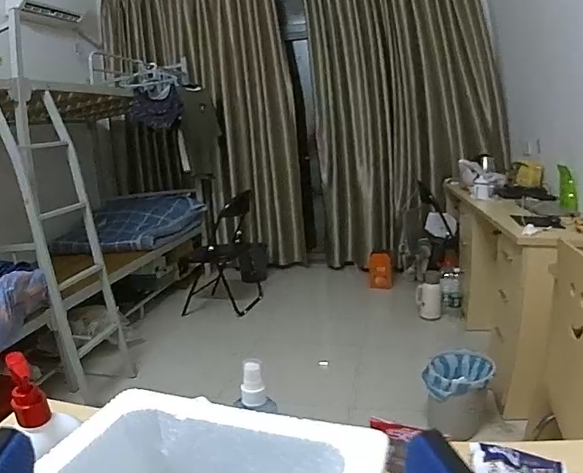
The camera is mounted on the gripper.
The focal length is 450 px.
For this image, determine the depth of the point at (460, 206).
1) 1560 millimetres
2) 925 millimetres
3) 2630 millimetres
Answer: 3)
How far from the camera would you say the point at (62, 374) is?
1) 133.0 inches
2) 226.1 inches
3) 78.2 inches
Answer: 3)
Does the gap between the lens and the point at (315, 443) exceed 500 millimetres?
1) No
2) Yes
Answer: 1)
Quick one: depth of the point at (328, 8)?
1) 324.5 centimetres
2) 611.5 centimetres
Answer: 1)
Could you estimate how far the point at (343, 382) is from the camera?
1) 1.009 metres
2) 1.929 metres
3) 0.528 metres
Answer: 2)
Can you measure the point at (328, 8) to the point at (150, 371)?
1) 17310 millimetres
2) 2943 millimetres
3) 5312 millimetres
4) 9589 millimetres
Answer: 2)
